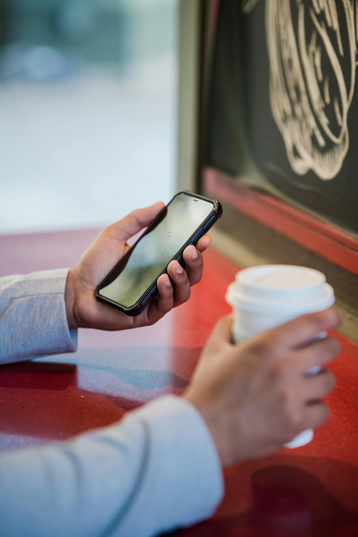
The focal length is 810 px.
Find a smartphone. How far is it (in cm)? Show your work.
Position in the image: (158, 252)
Opposite edges: (109, 304), (206, 198)
Size in the image = √((206 - 109)² + (304 - 198)²) = 144 px
Actual size ≈ 13.1 cm
Depth = focal length × actual size / size in the image = 810 × 13.1 / 144 = 73.7 cm
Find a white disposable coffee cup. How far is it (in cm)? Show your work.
Position in the image: (277, 305)
Opposite edges: (271, 265), (297, 447)
Size in the image = √((297 - 271)² + (447 - 265)²) = 184 px
Actual size ≈ 12.3 cm
Depth = focal length × actual size / size in the image = 810 × 12.3 / 184 = 54.1 cm
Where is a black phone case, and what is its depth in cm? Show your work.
Position in the image: (177, 258)
Opposite edges: (112, 306), (217, 200)
Size in the image = √((217 - 112)² + (306 - 200)²) = 149 px
Actual size ≈ 13.1 cm
Depth = focal length × actual size / size in the image = 810 × 13.1 / 149 = 71.2 cm
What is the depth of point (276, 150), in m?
0.913
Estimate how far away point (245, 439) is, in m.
0.513
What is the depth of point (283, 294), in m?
0.535
